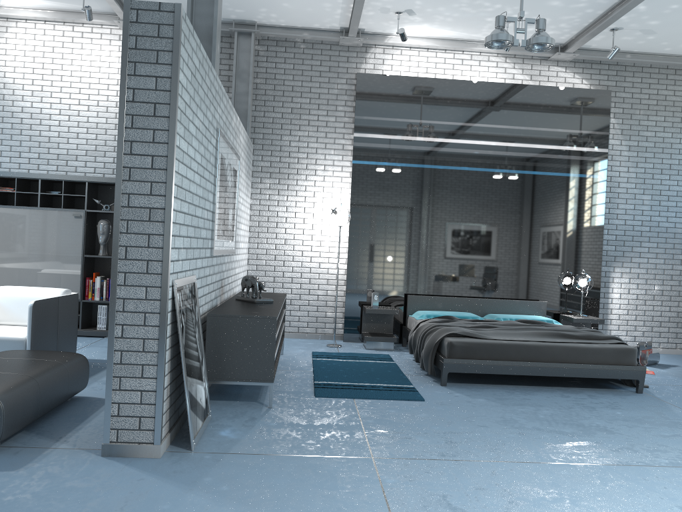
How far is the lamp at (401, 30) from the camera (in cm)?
693.8
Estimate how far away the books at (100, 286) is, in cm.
717.9
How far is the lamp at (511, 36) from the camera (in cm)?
702.9
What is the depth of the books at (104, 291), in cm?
719.2
